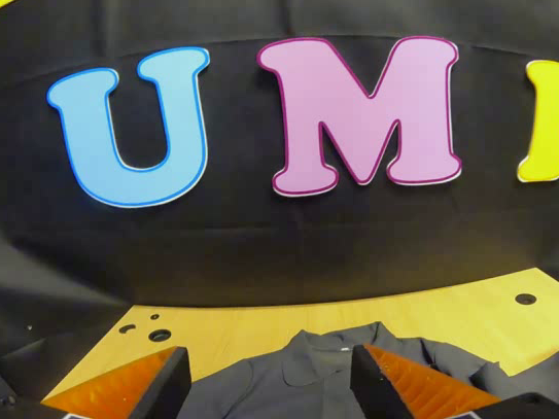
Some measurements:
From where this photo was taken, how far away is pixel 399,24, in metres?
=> 0.468 m.
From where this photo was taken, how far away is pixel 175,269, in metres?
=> 0.696 m.
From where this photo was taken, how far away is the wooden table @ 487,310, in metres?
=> 0.576 m.
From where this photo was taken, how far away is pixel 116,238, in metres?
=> 0.649 m.
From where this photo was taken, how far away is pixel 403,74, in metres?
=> 0.498 m.
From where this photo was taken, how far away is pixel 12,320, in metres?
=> 0.606 m.
